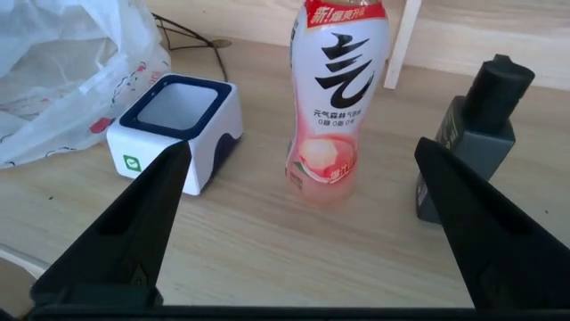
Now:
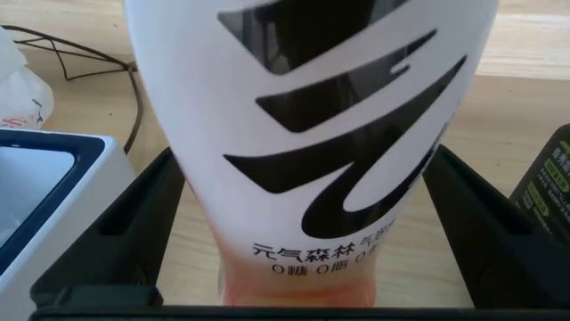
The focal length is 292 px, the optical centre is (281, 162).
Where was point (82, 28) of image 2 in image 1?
[180, 12]
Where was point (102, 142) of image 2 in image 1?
[230, 85]
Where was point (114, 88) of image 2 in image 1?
[204, 59]
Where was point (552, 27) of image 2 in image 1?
[533, 44]
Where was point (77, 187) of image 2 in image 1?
[221, 104]
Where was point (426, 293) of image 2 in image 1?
[386, 184]
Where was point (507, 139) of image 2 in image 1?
hidden
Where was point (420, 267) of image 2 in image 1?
[387, 173]
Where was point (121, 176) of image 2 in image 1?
[235, 105]
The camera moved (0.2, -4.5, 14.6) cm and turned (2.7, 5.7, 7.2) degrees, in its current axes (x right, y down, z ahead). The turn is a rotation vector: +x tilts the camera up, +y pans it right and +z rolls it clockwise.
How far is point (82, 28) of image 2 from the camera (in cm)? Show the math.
Same point in image 1: (180, 12)
Lens distortion: small
Without the rotation = (180, 12) rotated by (-2.7, -5.7, -7.2) degrees = (131, 39)
Disparity in x = 131 − 82 = 49 px
Pixels from centre = 131 − 281 = -150 px
Depth = (focal length × move right − pixels from centre × move ahead) ÷ disparity = (292 × 0.2 − (-150) × 14.6) ÷ 49 = (58.4 − (-2190)) ÷ 49 = 2248.4 ÷ 49 = 45.9 cm
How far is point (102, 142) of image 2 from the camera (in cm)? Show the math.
Same point in image 1: (230, 85)
Lens distortion: small
Without the rotation = (230, 85) rotated by (-2.7, -5.7, -7.2) degrees = (192, 107)
Disparity in x = 192 − 102 = 90 px
Pixels from centre = 192 − 281 = -89 px
Depth = (focal length × move right − pixels from centre × move ahead) ÷ disparity = (292 × 0.2 − (-89) × 14.6) ÷ 90 = (58.4 − (-1299.4)) ÷ 90 = 1357.8 ÷ 90 = 15.1 cm
